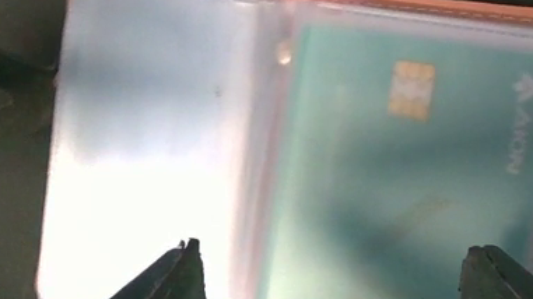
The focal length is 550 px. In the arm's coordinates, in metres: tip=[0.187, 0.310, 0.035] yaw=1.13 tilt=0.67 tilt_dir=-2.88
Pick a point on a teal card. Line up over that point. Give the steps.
Teal card: at (414, 140)
Where the gripper would land: (375, 251)
Gap right in the image ≈ 0.008 m
Gap up in the image ≈ 0.024 m
Image right, in the arm's axes = (cos(yaw), sin(yaw)) = (cos(1.13), sin(1.13)) = (0.427, 0.904)
Image up, in the arm's axes = (-sin(yaw), cos(yaw)) = (-0.904, 0.427)
Move = gap right × image right + gap up × image up = 0.008 × (0.427, 0.904) + 0.024 × (-0.904, 0.427) = (-0.018, 0.017) m
New position = tip + move = (0.187, 0.310) + (-0.018, 0.017) = (0.169, 0.327) m
Length of the move = √((-0.018)² + 0.017²) = 0.025 m
Lined up before the move (within 0.02 m)? 0.025 ≥ 0.02, so no
